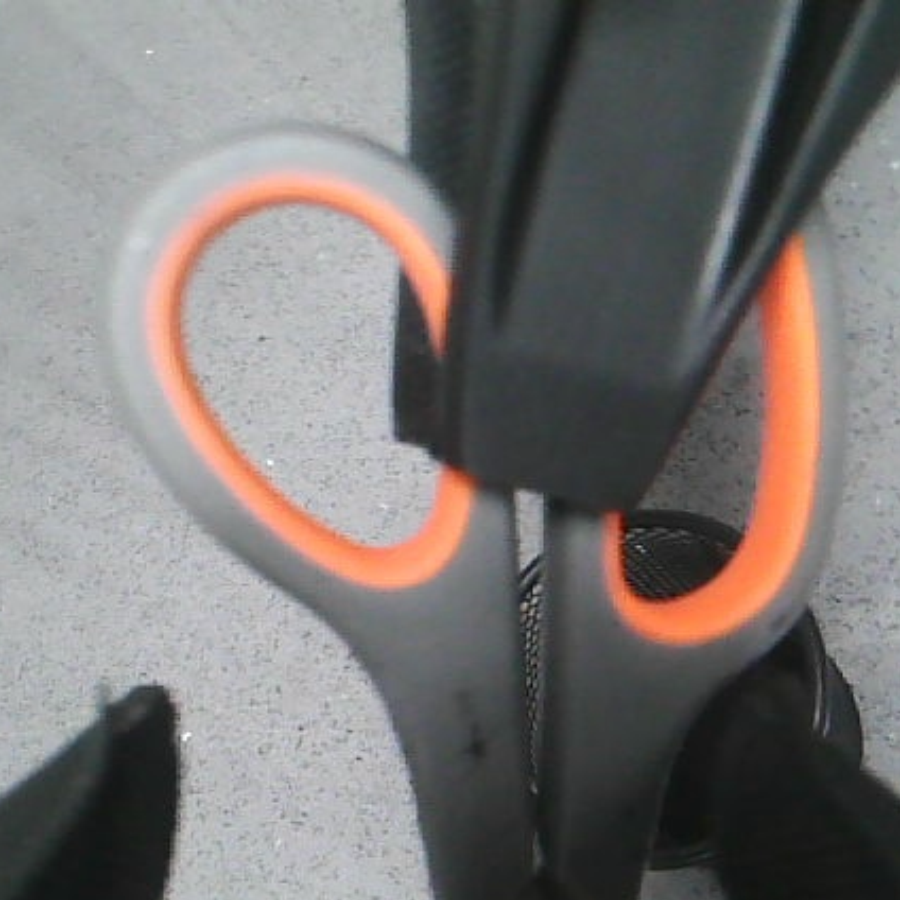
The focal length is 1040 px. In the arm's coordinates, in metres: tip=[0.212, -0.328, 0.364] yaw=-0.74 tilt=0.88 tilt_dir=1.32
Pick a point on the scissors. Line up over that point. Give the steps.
Scissors: pixel (421, 606)
Going straight down, the gripper lands at: (449, 764)
Gap right in the image: about 0.009 m (measured in the arm's xy plane; from this camera angle, the point appears left of the landing spot)
Gap up in the image: about 0.011 m
Image right, in the arm's axes = (cos(yaw), sin(yaw)) = (cos(-0.74), sin(-0.74)) = (0.738, -0.674)
Image up, in the arm's axes = (-sin(yaw), cos(yaw)) = (0.674, 0.738)
Move = gap right * image right + gap up * image up = 0.009 * (0.738, -0.674) + 0.011 * (0.674, 0.738) = (0.014, 0.002) m
Goal = tip + move = (0.212, -0.328) + (0.014, 0.002) = (0.226, -0.326) m
Length of the move = sqrt(0.014^2 + 0.002^2) = 0.014 m
Lined up before moving (within 0.02 m)? 0.014 < 0.02, so yes
